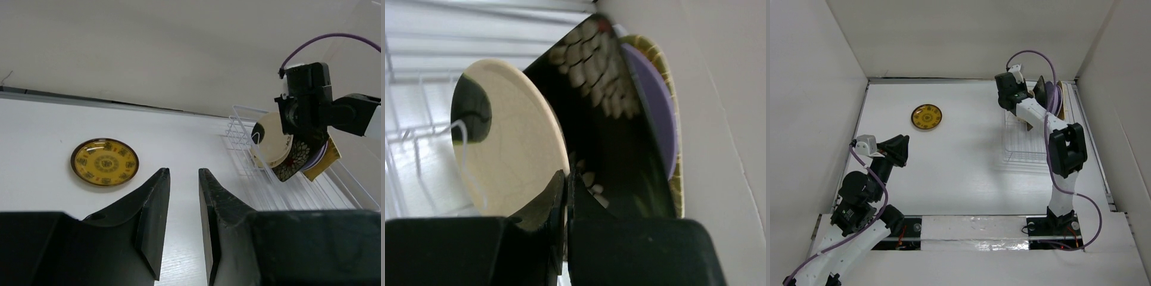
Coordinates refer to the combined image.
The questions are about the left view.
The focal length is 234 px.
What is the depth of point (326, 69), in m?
0.41
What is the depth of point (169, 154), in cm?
63.7
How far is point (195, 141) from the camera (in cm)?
72.2
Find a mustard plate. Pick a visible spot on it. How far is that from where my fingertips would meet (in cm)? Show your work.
Where the fingertips would meet: at (182, 171), depth ≈ 14.9 cm
Mustard plate: at (328, 157), depth ≈ 66.2 cm
Forward = object depth − fingertip depth = 66.2 − 14.9 = 51.3 cm
Right of the fingertips ≈ 39.7 cm
Down from the fingertips ≈ 1.4 cm
Total distance = √(forward² + right² + down²) = √(51.3² + 39.7² + 1.4²) = 64.9 cm
